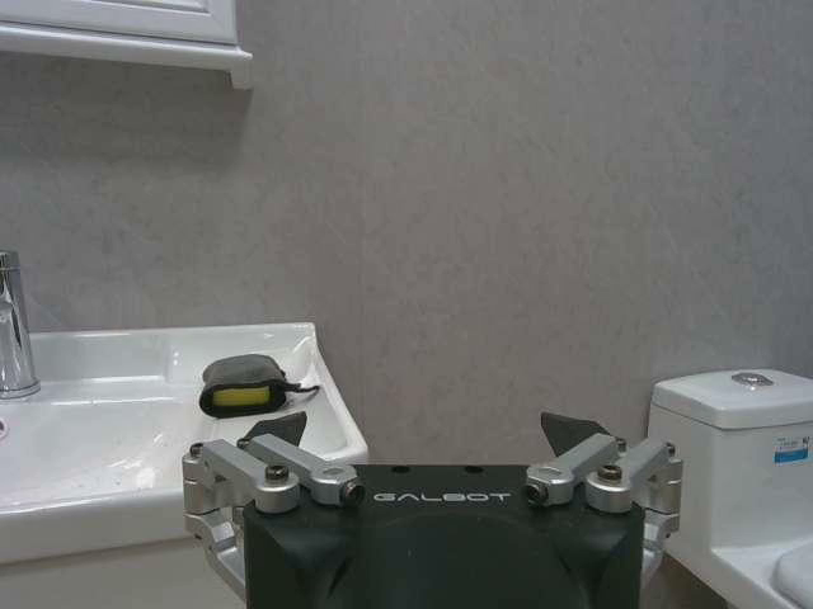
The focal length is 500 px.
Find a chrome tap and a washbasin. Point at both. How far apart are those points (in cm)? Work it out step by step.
Chrome tap: pixel (18, 379), depth ≈ 65.7 cm
Washbasin: pixel (94, 444), depth ≈ 63.6 cm
Gap in the image plane ≈ 14.0 cm
Depth gap = 65.7 − 63.6 = 2.1 cm
Straight-line distance = √(gap in the image plane² + depth gap²) = √(14.0² + 2.1²) = 14.2 cm
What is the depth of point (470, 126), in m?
0.856
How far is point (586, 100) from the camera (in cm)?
90.6
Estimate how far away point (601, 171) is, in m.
0.932
